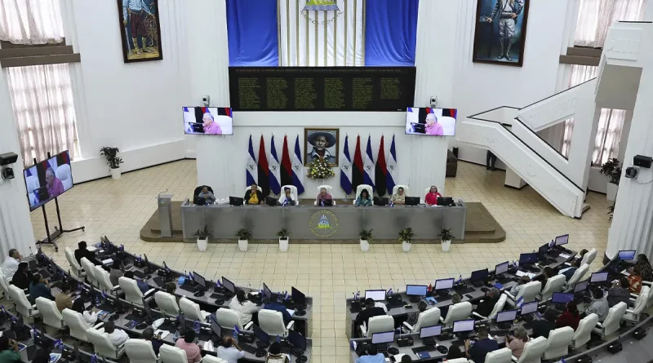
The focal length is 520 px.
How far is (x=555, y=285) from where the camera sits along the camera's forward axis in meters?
10.7

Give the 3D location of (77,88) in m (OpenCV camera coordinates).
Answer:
(-8.81, -3.29, 18.53)

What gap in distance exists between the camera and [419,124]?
16000 millimetres

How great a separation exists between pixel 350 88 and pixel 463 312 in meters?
8.50

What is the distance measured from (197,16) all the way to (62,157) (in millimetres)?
5473

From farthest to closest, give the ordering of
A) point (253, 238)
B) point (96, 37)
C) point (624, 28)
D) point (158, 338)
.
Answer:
1. point (96, 37)
2. point (253, 238)
3. point (624, 28)
4. point (158, 338)

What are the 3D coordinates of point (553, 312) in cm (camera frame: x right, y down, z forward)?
(406, 234, 940)

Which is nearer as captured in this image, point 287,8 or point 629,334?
point 629,334

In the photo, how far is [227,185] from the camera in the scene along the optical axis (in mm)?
16891

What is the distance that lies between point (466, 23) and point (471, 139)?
16.7ft

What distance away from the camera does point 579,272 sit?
10.9 meters

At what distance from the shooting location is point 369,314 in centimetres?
962

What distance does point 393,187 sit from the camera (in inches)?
671

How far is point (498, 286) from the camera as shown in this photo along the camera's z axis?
10906mm

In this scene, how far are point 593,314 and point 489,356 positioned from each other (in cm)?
235

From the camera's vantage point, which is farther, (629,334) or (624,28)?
(624,28)

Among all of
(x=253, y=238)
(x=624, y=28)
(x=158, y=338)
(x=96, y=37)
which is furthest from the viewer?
(x=96, y=37)

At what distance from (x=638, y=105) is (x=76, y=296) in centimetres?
1286

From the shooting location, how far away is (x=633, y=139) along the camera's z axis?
40.0 feet

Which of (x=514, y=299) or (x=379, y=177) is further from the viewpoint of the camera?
(x=379, y=177)

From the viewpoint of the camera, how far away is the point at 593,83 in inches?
639

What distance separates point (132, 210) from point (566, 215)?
1384 cm

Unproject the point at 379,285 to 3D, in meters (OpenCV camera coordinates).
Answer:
(1.25, 2.48, 12.45)
